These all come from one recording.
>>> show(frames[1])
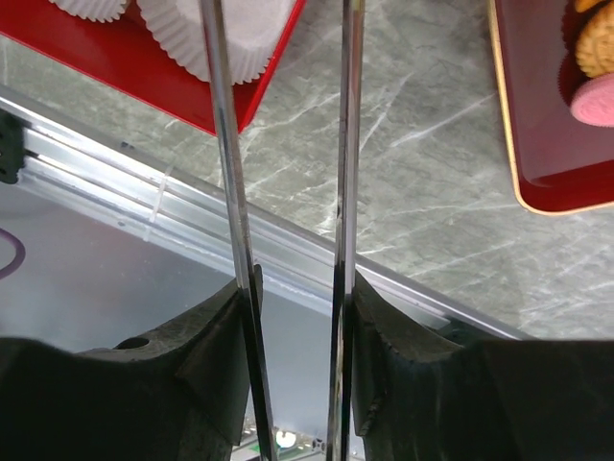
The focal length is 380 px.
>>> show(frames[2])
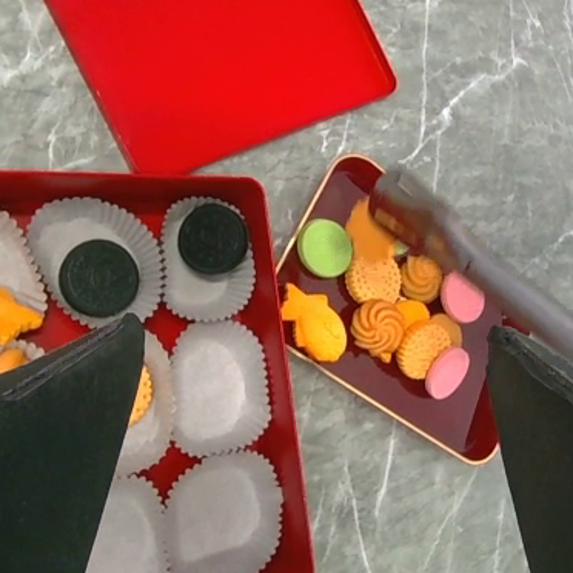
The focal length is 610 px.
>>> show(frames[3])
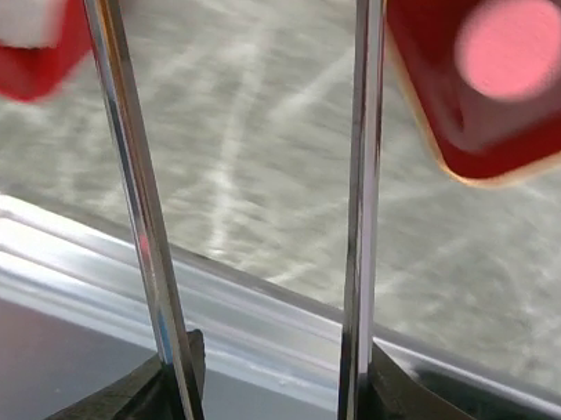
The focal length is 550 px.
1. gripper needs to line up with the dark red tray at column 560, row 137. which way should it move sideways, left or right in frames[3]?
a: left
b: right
b
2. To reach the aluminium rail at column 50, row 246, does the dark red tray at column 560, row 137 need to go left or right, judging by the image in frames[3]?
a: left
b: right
a
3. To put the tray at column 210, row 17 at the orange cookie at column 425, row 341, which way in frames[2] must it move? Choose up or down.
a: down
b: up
a
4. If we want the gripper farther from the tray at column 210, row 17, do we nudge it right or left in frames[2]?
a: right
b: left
a
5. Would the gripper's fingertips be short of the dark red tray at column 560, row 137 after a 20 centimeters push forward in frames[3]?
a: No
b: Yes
a
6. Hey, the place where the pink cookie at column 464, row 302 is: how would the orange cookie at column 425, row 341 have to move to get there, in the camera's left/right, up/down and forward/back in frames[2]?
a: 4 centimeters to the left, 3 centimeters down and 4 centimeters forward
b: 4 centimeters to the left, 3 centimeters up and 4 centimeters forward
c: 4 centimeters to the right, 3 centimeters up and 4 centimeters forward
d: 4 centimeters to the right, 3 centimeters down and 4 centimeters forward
c
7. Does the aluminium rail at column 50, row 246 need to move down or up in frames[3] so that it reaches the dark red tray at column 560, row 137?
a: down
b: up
b
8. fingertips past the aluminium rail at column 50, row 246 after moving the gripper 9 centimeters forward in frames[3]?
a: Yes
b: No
b
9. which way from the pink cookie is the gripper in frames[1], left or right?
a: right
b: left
b
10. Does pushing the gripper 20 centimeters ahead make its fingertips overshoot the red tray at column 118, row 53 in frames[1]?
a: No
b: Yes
b
